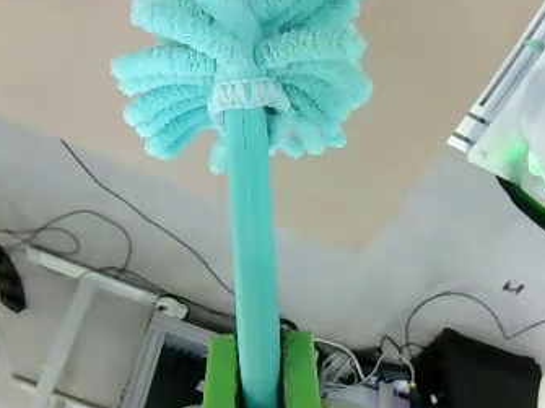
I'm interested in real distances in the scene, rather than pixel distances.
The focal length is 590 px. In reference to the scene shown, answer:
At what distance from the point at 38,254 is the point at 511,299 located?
5.174ft

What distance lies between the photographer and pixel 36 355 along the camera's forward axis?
2356 millimetres

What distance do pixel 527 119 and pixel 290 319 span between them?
4.796 feet

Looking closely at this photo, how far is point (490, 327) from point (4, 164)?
1663mm

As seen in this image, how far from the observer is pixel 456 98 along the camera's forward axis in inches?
18.09

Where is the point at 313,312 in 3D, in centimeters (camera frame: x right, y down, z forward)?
(13.6, 35.6, 191.4)

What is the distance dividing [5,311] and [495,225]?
1.840m

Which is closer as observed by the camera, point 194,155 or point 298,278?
point 194,155

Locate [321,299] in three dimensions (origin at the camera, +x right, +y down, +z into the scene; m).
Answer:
(0.158, 0.305, 1.866)

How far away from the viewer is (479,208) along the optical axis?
1.571 metres

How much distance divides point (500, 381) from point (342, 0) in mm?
1964

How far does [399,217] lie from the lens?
1616mm

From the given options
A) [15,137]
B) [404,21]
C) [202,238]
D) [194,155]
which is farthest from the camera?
[202,238]

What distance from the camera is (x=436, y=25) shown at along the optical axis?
0.421 m

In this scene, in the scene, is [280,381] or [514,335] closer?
[280,381]

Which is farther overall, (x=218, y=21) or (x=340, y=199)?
(x=340, y=199)

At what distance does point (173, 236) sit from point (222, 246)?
0.505 ft

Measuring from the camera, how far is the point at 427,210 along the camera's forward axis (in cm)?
159.1

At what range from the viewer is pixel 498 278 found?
1733 mm

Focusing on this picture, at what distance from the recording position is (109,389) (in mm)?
2445

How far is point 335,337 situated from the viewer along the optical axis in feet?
6.485

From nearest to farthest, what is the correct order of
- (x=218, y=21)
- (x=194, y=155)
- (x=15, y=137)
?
(x=218, y=21) < (x=194, y=155) < (x=15, y=137)

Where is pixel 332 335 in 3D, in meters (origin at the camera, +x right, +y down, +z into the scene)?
(0.208, 0.447, 1.972)
